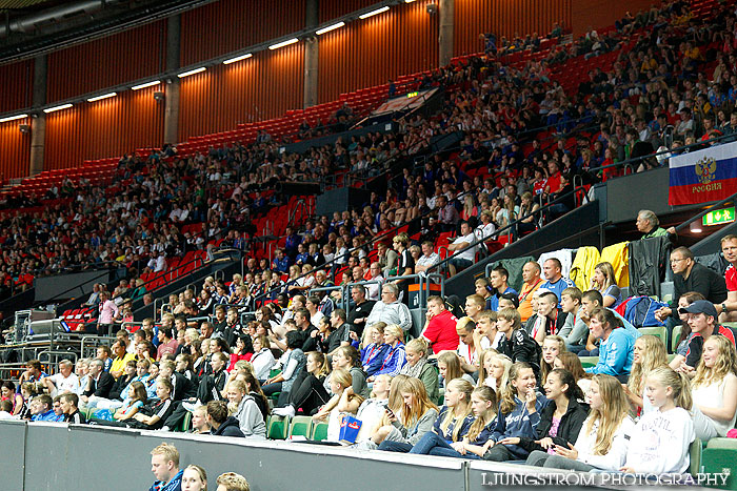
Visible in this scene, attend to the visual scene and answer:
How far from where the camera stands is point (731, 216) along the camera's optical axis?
904cm

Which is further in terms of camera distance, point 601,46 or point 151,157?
point 151,157

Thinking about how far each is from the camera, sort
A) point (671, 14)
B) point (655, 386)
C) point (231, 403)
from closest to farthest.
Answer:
point (655, 386) < point (231, 403) < point (671, 14)

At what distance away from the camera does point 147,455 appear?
579 centimetres

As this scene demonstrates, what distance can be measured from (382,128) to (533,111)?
4.91 m

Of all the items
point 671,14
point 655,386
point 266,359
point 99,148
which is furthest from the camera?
point 99,148

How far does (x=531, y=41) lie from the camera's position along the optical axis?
19.6m

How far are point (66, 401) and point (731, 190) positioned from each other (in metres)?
7.57

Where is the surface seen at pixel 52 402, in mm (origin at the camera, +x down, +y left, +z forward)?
(1732, 3493, 9648)

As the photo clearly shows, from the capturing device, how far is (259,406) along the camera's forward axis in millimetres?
7273

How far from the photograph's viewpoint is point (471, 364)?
723 centimetres

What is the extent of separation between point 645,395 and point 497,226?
7.47m

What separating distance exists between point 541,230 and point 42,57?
2570cm

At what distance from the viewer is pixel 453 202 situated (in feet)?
45.3

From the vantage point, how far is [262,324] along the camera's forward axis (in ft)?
32.1

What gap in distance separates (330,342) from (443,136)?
339 inches

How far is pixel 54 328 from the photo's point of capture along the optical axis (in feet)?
45.4

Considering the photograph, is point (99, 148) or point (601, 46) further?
point (99, 148)

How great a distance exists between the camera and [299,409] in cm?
752

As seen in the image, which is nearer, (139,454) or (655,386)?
(655,386)

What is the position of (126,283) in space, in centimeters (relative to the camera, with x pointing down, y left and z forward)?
(84, 535, 1934)

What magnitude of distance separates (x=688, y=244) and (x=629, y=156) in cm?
261

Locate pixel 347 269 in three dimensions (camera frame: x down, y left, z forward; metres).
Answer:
(0.33, 0.28, 11.92)
